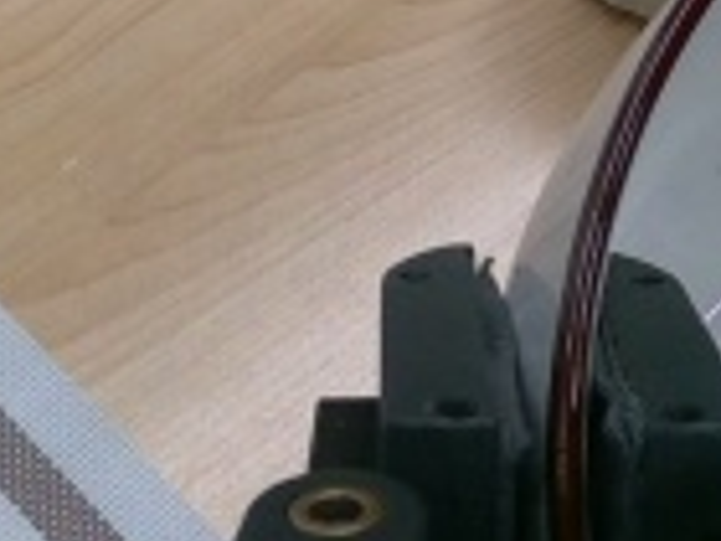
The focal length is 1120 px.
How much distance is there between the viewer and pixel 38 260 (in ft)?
0.84

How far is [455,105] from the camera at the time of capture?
276 mm

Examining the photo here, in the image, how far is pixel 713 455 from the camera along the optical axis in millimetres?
70

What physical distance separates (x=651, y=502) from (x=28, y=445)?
0.19m

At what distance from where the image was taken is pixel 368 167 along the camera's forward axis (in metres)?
0.27

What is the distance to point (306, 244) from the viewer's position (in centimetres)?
25.9

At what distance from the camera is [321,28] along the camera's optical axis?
0.28m

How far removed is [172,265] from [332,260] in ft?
0.12

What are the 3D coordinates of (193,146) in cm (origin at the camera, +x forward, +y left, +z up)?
(26.9, 3.9, 2.8)

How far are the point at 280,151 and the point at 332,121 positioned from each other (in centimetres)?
1.5

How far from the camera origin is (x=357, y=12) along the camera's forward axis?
28.7cm

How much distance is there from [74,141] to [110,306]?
4.3cm

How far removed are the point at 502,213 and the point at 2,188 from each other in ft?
0.38

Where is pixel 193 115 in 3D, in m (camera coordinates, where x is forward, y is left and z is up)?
(0.273, 0.039, 0.036)

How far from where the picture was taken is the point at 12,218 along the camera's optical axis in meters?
0.26

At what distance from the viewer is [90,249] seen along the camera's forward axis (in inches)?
10.11

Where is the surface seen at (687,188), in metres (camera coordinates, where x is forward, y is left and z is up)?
(0.120, -0.036, 0.009)
